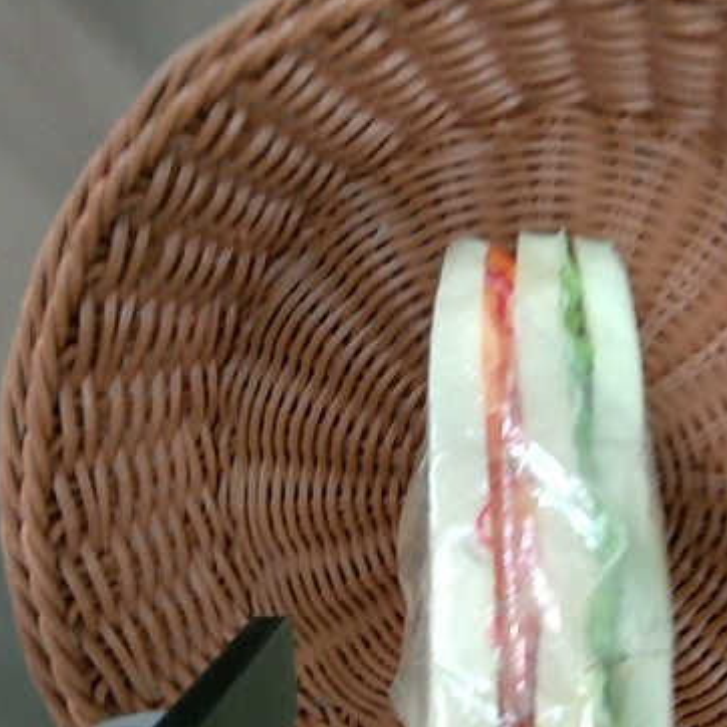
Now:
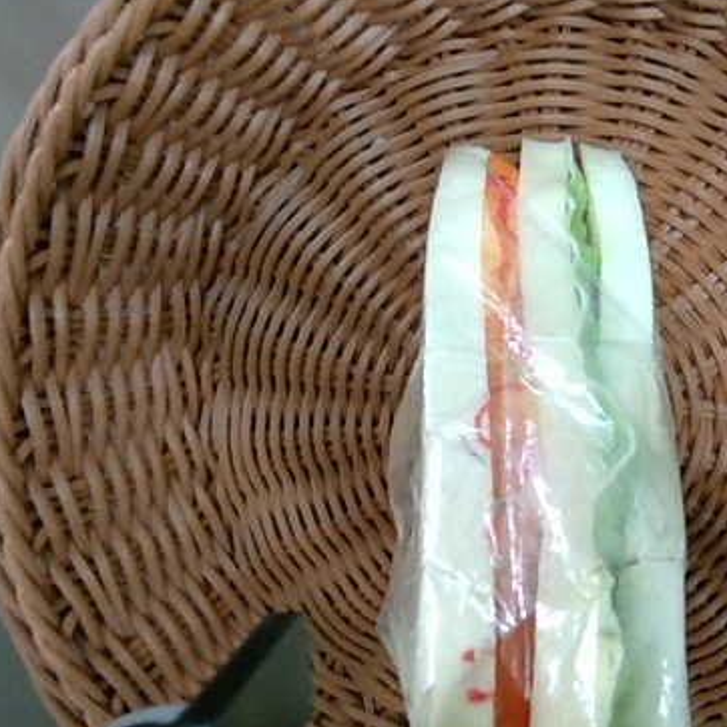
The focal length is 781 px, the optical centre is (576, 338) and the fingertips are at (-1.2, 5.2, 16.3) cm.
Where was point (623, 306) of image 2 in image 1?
[614, 402]
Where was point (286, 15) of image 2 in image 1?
[296, 118]
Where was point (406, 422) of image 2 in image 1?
[414, 515]
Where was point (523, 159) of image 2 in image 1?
[519, 254]
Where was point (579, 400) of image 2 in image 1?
[573, 500]
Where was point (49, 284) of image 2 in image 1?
[78, 375]
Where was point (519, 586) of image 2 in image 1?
[519, 683]
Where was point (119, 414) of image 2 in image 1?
[143, 489]
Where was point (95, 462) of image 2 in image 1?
[121, 537]
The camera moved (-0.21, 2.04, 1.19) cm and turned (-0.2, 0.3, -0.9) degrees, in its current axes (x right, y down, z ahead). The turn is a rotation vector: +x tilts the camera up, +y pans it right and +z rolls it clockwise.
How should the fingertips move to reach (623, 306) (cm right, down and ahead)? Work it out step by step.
In image 1: (614, 402)
Lens distortion: small
Without the rotation = (614, 402) rotated by (0.2, -0.3, 0.9) degrees = (609, 400)
Parallax in y = 400 - 306 = 94 px
Pixels from centre = 400 - 338 = 62 px
Depth = (focal length · move down - pixels from centre · move ahead) / parallax = (781 · 2.04 - 62 · 1.19) / 94 = (1593.24 - 73.78) / 94 = 1519.46 / 94 = 16.2 cm
Right of the camera = (x - centre x) · depth / focal length = (623 - 576) · 16.2 / 781 = 1.0 cm
Down from the camera = (y - centre y) · depth / focal length = (306 - 338) · 16.2 / 781 = -0.7 cm
From the fingertips = (right, down, depth) - fingertips = (1.0, -0.7, 16.2) - (-1.2, 5.2, 16.3) = (2.2, -5.9, -0.1) cm
Would the fingertips close on that exact spot? no
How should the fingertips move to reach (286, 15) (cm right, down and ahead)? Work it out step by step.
In image 1: (296, 118)
Lens distortion: small
Without the rotation = (296, 118) rotated by (0.2, -0.3, 0.9) degrees = (295, 110)
Parallax in y = 110 - 15 = 95 px
Pixels from centre = 110 - 338 = -228 px
Depth = (focal length · move down - pixels from centre · move ahead) / parallax = (781 · 2.04 - (-228) · 1.19) / 95 = (1593.24 - (-271.32)) / 95 = 1864.56 / 95 = 19.6 cm
Right of the camera = (x - centre x) · depth / focal length = (286 - 576) · 19.6 / 781 = -7.3 cm
Down from the camera = (y - centre y) · depth / focal length = (15 - 338) · 19.6 / 781 = -8.1 cm
From the fingertips = (right, down, depth) - fingertips = (-7.3, -8.1, 19.6) - (-1.2, 5.2, 16.3) = (-6.1, -13.3, 3.3) cm
Would the fingertips close on that exact spot? no
